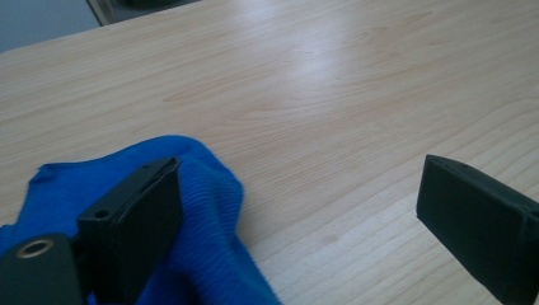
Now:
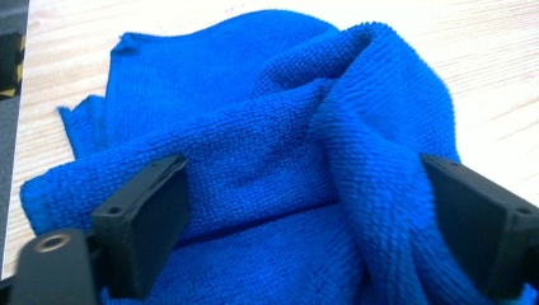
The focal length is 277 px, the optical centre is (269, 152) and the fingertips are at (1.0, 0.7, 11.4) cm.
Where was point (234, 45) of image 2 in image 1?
[131, 166]
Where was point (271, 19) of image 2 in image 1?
[160, 144]
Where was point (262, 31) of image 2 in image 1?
[152, 154]
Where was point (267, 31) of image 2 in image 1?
[156, 153]
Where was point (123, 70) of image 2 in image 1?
[38, 197]
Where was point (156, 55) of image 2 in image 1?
[69, 179]
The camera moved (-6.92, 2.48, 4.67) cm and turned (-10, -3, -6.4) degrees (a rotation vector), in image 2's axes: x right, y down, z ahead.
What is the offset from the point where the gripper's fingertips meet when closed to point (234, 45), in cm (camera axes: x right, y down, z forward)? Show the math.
Same point in image 1: (131, 166)
Lens distortion: small
Corrected for the turn = (131, 166) rotated by (10, 3, 6.4) degrees = (149, 103)
Shift in x = 149 − 234 = -85 px
Pixels from centre = 149 − 269 = -120 px
Depth = (focal length × move right − pixels from centre × move ahead) / shift = (277 × (-6.92) − (-120) × 4.67) / (-85) = (-1916.84 − (-560.4)) / (-85) = -1356.44 / (-85) = 16.0 cm
Right of the camera = (x − centre x) × depth / focal length = (234 − 269) × 16.0 / 277 = -2.0 cm
Down from the camera = (y − centre y) × depth / focal length = (45 − 152) × 16.0 / 277 = -6.2 cm
From the fingertips = (right, down, depth) − fingertips = (-2.0, -6.2, 16.0) − (1.0, 0.7, 11.4) = (-3.0, -6.9, 4.6) cm
Between the fingers? no
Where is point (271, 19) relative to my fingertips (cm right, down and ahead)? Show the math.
Same point in image 1: (160, 144)
Lens distortion: small
Corrected for the turn = (160, 144) rotated by (10, 3, 6.4) degrees = (178, 84)
Shift in x = 178 − 271 = -93 px
Pixels from centre = 178 − 269 = -91 px
Depth = (focal length × move right − pixels from centre × move ahead) / shift = (277 × (-6.92) − (-91) × 4.67) / (-93) = (-1916.84 − (-424.97)) / (-93) = -1491.87 / (-93) = 16.0 cm
Right of the camera = (x − centre x) × depth / focal length = (271 − 269) × 16.0 / 277 = 0.1 cm
Down from the camera = (y − centre y) × depth / focal length = (19 − 152) × 16.0 / 277 = -7.7 cm
From the fingertips = (right, down, depth) − fingertips = (0.1, -7.7, 16.0) − (1.0, 0.7, 11.4) = (-0.9, -8.4, 4.6) cm
Between the fingers? no
